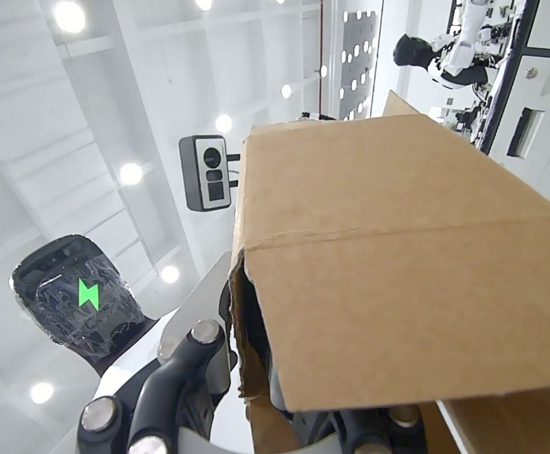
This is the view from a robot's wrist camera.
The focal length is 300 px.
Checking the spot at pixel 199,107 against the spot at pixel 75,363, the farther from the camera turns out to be the spot at pixel 199,107.
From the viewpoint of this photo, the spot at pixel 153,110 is 4.05 m away.
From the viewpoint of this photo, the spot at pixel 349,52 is 6.93 m away.
